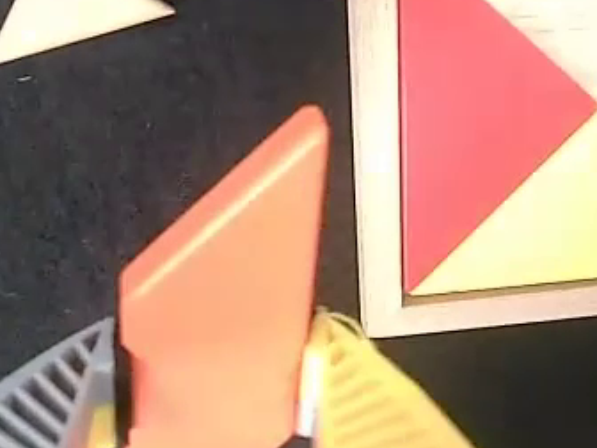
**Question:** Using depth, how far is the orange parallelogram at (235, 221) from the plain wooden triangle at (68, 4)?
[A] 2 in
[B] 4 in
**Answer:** B

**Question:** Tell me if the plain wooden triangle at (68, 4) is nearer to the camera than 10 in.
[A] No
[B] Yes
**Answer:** B

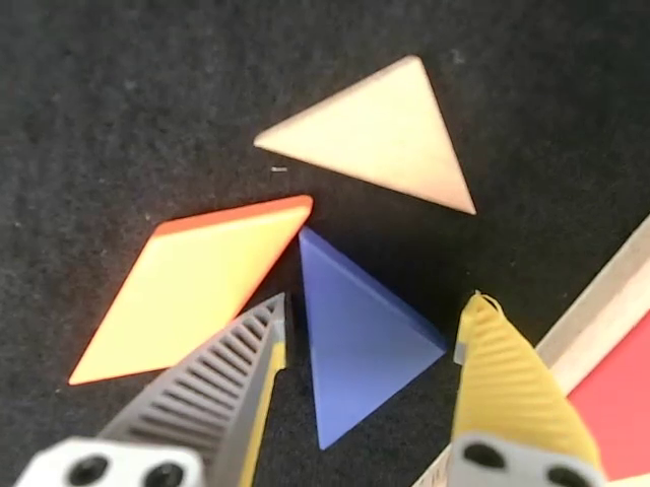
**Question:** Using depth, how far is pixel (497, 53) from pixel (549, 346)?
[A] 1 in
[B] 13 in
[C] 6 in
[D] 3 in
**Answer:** D

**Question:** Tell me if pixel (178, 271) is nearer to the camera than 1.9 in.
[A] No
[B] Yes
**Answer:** A

